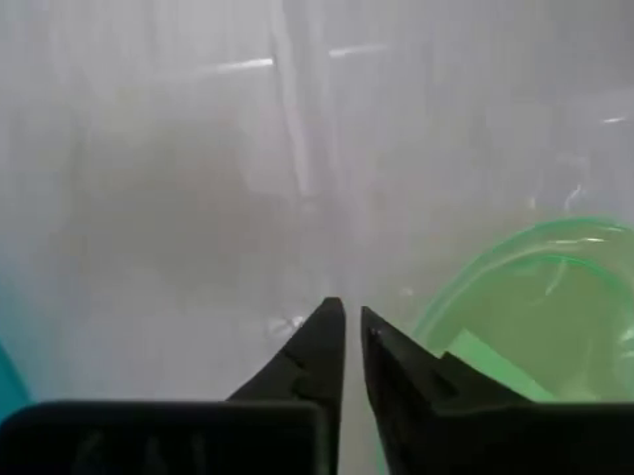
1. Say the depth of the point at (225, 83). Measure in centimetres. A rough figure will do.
14 cm
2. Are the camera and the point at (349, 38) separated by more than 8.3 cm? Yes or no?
yes
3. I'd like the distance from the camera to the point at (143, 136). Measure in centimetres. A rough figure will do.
14 cm
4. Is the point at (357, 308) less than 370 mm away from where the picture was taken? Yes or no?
yes
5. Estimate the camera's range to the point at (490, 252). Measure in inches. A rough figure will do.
7 in
